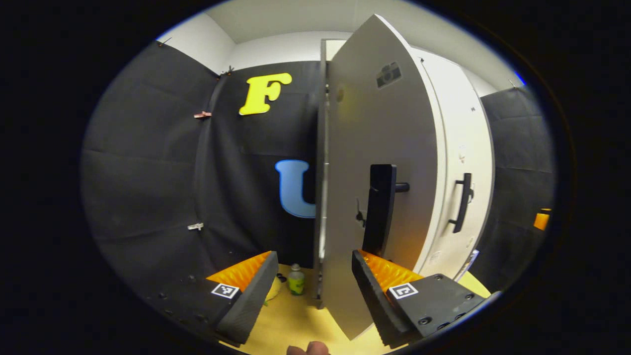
(1) What's the range from the camera to the small green bottle at (295, 280) (cm)?
Solution: 48.7 centimeters
(2) What's the range from the camera to the point at (225, 210) (cm)?
Solution: 78.0 centimeters
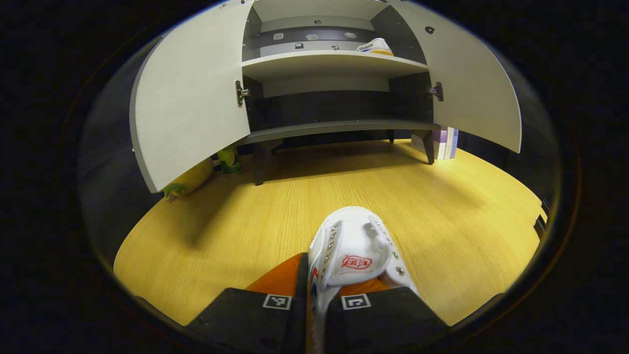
(3) What's the range from the camera to the yellow plush toy at (189, 180) (cm)?
Solution: 35.1 centimeters
(4) What's the range from the camera to the yellow wooden floor at (246, 218) (cm)?
Solution: 26.6 centimeters
